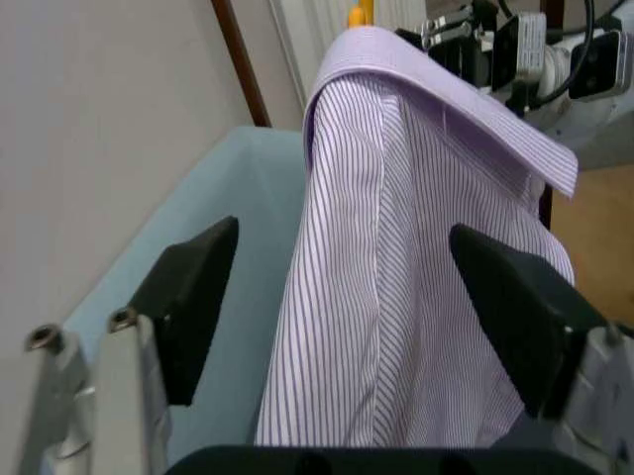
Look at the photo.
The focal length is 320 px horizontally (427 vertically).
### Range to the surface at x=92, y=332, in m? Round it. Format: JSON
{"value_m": 0.51}

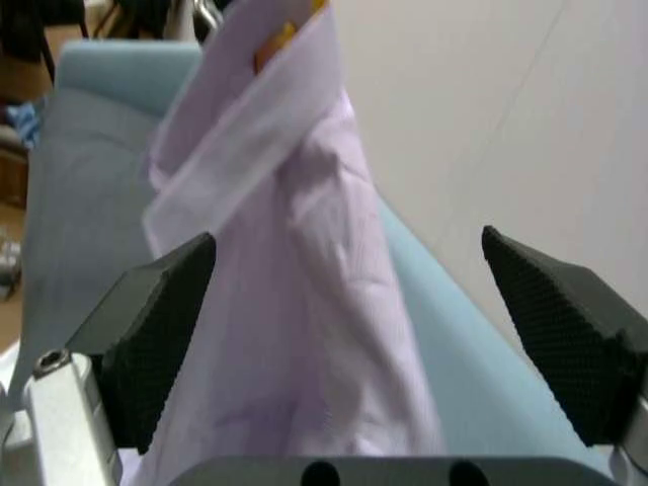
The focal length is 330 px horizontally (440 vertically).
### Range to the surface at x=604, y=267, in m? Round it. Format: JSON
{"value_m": 0.54}

